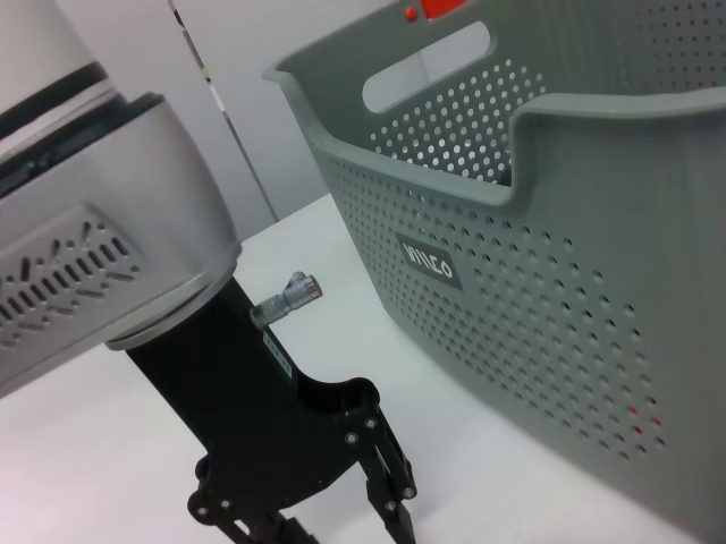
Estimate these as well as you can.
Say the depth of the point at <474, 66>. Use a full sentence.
Seen from the camera, the point at <474, 66> lies at a depth of 49.8 centimeters.
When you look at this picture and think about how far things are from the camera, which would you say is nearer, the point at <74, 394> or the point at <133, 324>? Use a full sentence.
The point at <74, 394> and the point at <133, 324> differ in depth, and the closer of them is the point at <133, 324>.
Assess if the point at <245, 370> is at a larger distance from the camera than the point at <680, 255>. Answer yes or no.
yes
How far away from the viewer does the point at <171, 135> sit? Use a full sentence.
The z-distance from the camera to the point at <171, 135> is 19.9 centimeters.
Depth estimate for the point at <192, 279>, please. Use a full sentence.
From the viewpoint of this photo, the point at <192, 279> is 20.8 centimeters away.
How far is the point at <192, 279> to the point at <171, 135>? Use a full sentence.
The segment joining the point at <192, 279> and the point at <171, 135> has a length of 4.3 centimeters.
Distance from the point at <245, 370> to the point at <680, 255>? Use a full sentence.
The segment joining the point at <680, 255> and the point at <245, 370> has a length of 14.4 centimeters.
